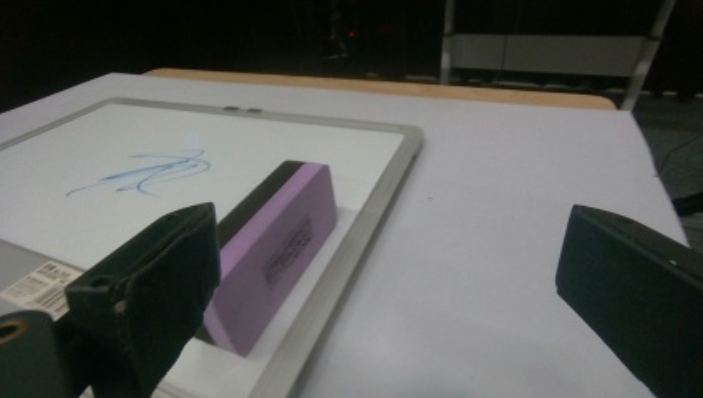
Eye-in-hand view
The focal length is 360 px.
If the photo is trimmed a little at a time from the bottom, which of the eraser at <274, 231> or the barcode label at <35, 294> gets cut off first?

the barcode label

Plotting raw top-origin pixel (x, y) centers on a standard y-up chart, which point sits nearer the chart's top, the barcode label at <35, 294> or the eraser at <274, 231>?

the barcode label

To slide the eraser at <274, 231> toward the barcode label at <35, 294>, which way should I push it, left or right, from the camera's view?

left

